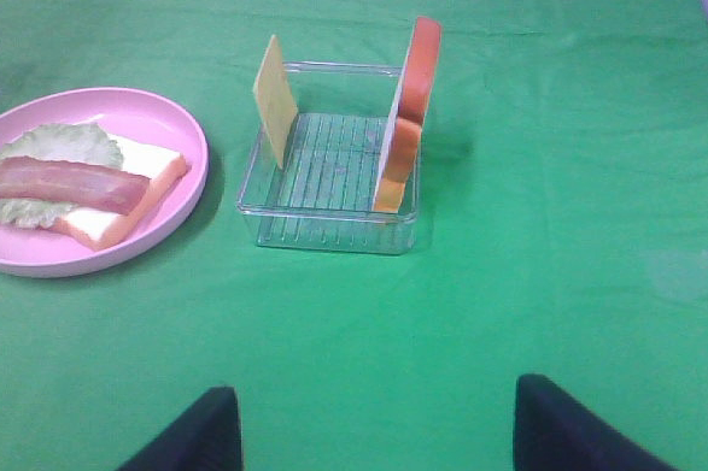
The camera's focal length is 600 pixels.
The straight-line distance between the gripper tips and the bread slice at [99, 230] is 0.39 meters.
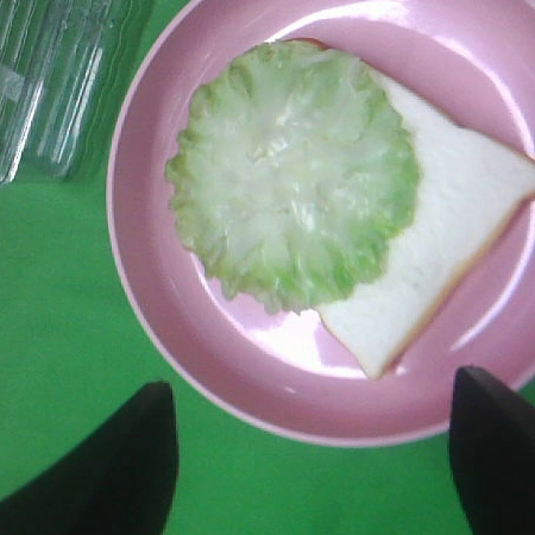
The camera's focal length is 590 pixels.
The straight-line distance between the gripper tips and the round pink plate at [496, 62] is 0.18 meters.
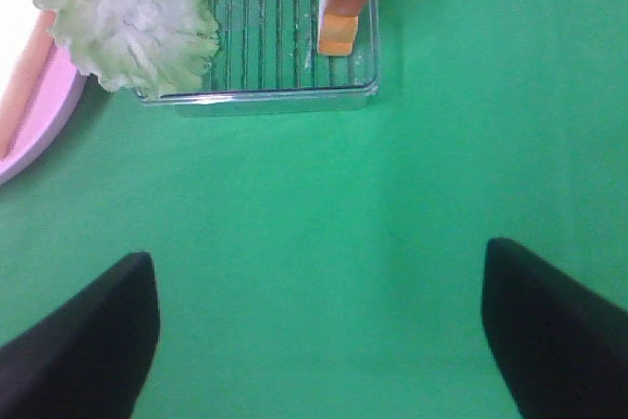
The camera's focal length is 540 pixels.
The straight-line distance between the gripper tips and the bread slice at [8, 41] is 0.30 meters.
